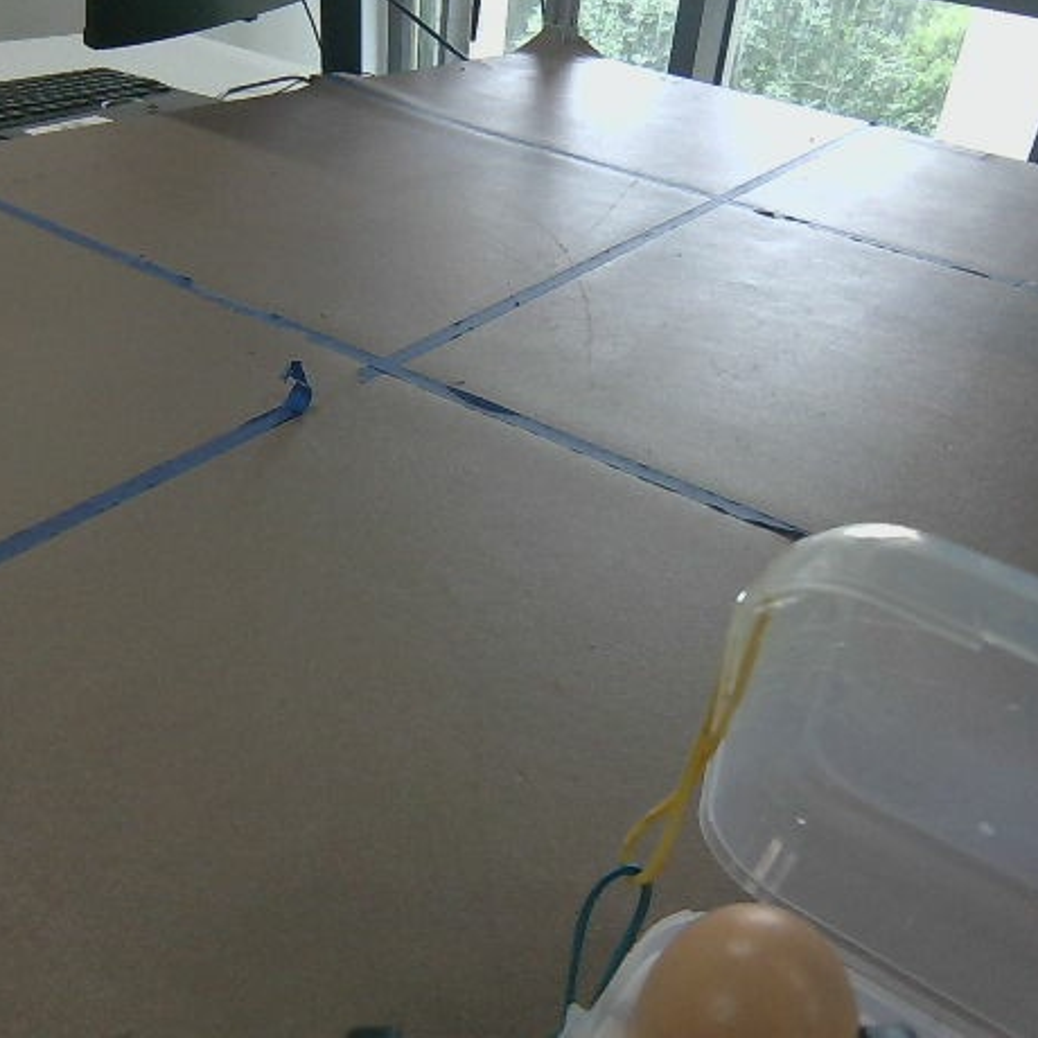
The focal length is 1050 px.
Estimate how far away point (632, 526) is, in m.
0.416
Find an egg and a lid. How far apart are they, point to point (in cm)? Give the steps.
Egg: pixel (748, 971), depth ≈ 19.5 cm
Lid: pixel (1003, 784), depth ≈ 27.5 cm
Offset in the image plane ≈ 8.2 cm
Depth offset = 27.5 - 19.5 = 8.0 cm
Distance = √(offset in the image plane² + depth offset²) = √(8.2² + 8.0²) = 11.5 cm
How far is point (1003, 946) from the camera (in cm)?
26.9
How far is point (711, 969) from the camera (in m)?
0.197
